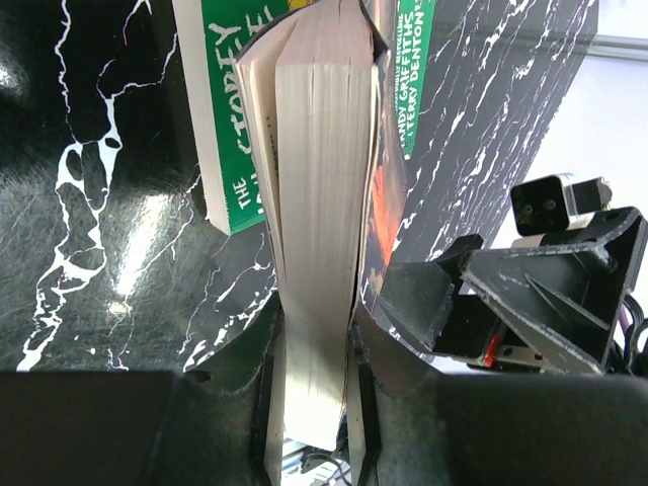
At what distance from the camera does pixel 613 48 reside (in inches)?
28.42

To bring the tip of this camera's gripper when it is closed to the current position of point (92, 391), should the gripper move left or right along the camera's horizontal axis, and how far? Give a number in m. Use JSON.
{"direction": "left", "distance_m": 0.017}

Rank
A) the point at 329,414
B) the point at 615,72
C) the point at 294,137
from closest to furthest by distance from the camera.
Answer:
the point at 294,137, the point at 329,414, the point at 615,72

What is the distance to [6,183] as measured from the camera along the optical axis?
0.542 feet

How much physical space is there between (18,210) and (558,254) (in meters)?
0.254

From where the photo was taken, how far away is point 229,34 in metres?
0.185

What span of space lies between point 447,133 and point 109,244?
0.364 m

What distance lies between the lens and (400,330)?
266 millimetres

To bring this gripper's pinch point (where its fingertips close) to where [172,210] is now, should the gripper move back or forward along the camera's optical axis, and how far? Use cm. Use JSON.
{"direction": "forward", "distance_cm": 7.9}

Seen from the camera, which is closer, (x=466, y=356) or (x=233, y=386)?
(x=233, y=386)

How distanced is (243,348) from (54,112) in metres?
0.149

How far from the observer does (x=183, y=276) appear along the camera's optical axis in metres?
0.255

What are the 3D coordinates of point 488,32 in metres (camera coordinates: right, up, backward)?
(0.175, 0.229, -0.419)

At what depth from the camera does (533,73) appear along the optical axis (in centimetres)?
56.3

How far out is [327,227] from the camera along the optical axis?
0.095 meters

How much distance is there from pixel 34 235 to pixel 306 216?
156 millimetres

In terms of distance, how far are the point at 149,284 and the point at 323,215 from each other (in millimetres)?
181

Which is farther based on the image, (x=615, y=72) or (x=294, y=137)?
(x=615, y=72)

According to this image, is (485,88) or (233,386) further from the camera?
(485,88)

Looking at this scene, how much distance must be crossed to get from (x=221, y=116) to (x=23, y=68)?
3.19 inches

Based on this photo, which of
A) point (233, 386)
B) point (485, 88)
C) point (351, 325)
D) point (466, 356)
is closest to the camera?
point (233, 386)

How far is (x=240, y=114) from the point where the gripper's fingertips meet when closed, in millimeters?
115

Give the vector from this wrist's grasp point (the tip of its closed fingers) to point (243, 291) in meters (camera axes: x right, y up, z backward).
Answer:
(-0.061, -0.015, -0.153)

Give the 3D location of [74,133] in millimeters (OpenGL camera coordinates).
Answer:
(-113, 51, -176)

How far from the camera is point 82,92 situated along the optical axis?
172 millimetres

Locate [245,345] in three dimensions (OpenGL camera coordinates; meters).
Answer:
(-0.018, -0.023, -0.090)

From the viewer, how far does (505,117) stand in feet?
1.821
